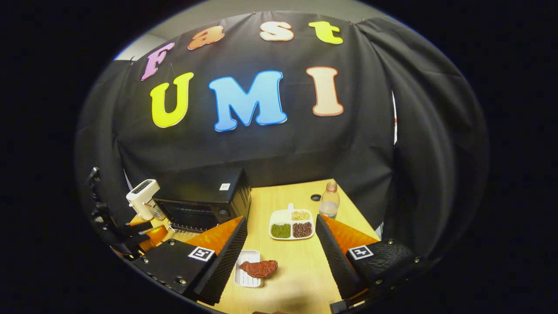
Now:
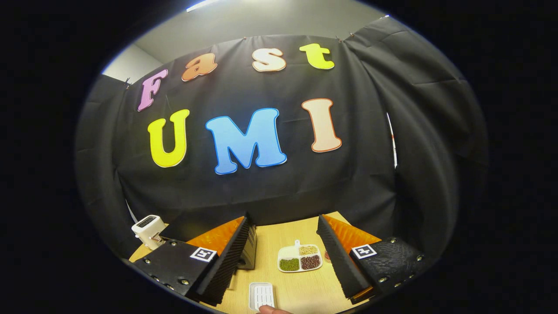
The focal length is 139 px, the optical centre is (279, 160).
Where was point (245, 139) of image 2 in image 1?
[247, 98]
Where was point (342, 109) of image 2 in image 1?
[347, 80]
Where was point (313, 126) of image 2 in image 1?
[316, 90]
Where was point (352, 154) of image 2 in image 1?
[353, 123]
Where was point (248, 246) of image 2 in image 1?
[241, 203]
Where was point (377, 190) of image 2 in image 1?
[375, 163]
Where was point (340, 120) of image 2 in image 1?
[344, 89]
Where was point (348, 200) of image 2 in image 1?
[346, 169]
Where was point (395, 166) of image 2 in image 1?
[394, 142]
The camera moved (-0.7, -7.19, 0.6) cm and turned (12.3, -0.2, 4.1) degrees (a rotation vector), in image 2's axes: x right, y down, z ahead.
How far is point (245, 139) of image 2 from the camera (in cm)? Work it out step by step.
Same point in image 1: (247, 98)
Lens distortion: too large to triangulate
Depth by eye ≈ 59.1 cm
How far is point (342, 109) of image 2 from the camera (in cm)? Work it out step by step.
Same point in image 1: (347, 80)
Lens distortion: too large to triangulate
Depth by eye ≈ 61.9 cm
